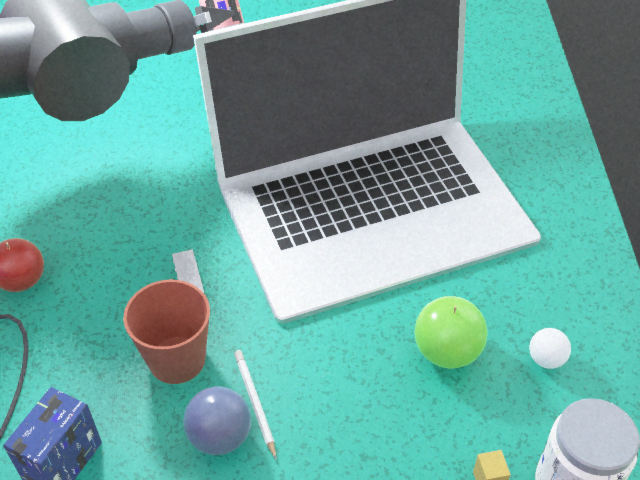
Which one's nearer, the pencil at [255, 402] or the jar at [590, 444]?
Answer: The jar, it seems.
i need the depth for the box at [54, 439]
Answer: Roughly 837 mm.
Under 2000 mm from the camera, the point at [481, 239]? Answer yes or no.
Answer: Yes
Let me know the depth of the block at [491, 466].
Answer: Maybe 861 mm.
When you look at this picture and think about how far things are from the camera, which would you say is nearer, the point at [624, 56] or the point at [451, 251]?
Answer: the point at [451, 251]
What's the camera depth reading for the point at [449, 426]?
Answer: Depth: 931 mm.
